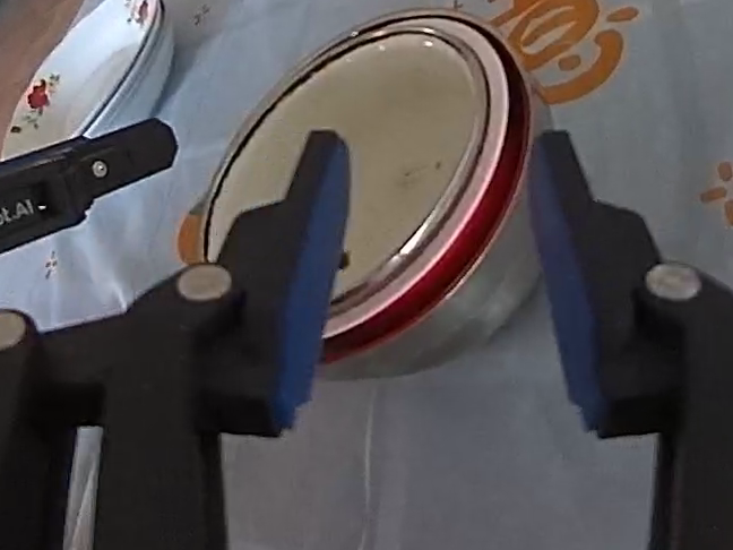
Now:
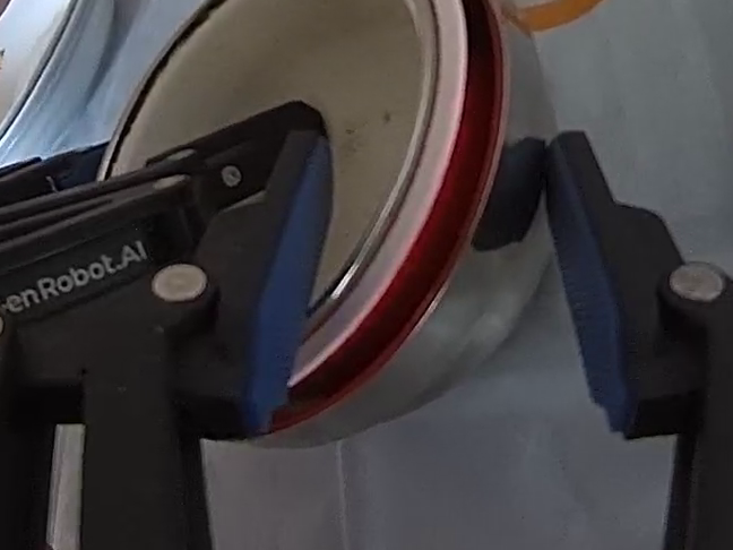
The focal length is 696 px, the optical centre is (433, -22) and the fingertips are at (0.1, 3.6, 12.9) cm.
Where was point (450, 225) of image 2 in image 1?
[475, 238]
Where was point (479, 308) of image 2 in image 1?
[486, 293]
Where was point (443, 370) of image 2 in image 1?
[456, 332]
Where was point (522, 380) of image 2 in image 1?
[518, 357]
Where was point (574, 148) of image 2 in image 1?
[558, 153]
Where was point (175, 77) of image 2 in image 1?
[275, 130]
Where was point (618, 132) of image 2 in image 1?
[601, 181]
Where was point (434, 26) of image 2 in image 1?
[487, 98]
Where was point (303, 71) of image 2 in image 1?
[379, 129]
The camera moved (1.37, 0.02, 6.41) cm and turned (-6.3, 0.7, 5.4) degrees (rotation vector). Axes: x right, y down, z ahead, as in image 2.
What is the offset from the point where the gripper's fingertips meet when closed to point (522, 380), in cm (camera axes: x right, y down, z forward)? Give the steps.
In image 1: (518, 357)
Lens distortion: noticeable, but triangulation still works here
Corrected for the turn = (518, 357) rotated by (6.3, -0.7, -5.4) degrees = (535, 254)
Disparity in y = 254 - 380 = -126 px
Pixels from centre = 254 - (-22) = 276 px
Depth = (focal length × move down - pixels from centre × move ahead) / disparity = (696 × 0.02 - 276 × 6.41) / (-126) = (13.92 - 1769.16) / (-126) = -1755.24 / (-126) = 13.9 cm
Right of the camera ≈ 2.1 cm
Down from the camera ≈ 9.2 cm
From the fingertips = (right, down, depth) - fingertips = (2.1, 9.2, 13.9) - (0.1, 3.6, 12.9) = (2.0, 5.6, 1.0) cm
Between the fingers? no
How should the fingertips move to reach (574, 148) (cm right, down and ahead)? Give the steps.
In image 1: (558, 153)
Lens distortion: too large to triangulate
Estimated depth ≈ 11.3 cm
Right of the camera ≈ 2.4 cm
Down from the camera ≈ 2.9 cm
From the fingertips = (right, down, depth) - fingertips = (2.4, 2.9, 11.3) - (0.1, 3.6, 12.9) = (2.3, -0.7, -1.6) cm
Between the fingers? maybe
